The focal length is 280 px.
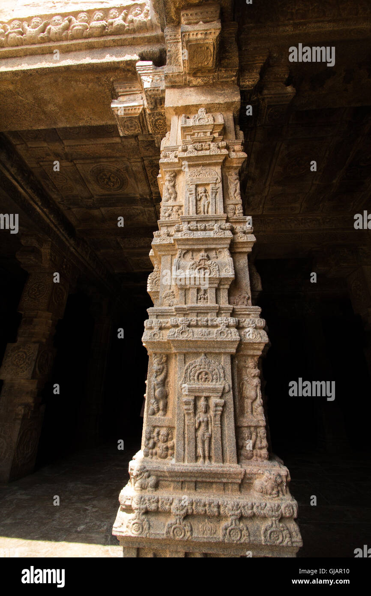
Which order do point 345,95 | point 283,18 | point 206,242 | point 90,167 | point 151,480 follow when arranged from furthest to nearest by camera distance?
point 90,167, point 345,95, point 283,18, point 206,242, point 151,480

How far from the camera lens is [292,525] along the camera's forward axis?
1671 mm

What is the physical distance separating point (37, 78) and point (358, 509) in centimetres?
664

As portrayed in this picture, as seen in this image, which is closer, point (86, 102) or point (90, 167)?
point (86, 102)

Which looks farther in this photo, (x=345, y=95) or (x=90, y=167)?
(x=90, y=167)

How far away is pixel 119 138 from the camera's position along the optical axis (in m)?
4.40

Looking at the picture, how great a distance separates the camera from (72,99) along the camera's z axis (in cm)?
358

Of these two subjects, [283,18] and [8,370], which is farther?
[8,370]

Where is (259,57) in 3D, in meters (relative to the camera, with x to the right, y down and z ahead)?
(0.82, -2.66, 3.15)

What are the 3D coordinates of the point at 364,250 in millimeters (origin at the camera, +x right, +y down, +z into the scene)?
(4008, -1061, 6375)

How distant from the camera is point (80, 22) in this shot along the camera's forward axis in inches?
133

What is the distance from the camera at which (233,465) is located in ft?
6.02

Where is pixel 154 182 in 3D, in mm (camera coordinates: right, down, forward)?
(-570, -2127, 5223)

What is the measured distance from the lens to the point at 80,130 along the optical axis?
429 cm

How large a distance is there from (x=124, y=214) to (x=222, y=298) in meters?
4.56

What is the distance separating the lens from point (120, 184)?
5.32 metres

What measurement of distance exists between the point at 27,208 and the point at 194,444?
201 inches

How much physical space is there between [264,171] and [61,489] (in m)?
6.18

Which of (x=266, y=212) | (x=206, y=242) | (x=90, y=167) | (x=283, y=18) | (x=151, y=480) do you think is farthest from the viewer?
(x=266, y=212)

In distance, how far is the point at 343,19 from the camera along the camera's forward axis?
294 centimetres

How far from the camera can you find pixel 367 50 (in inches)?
122

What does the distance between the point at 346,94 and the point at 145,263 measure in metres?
5.66

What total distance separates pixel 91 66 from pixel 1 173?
2290 millimetres
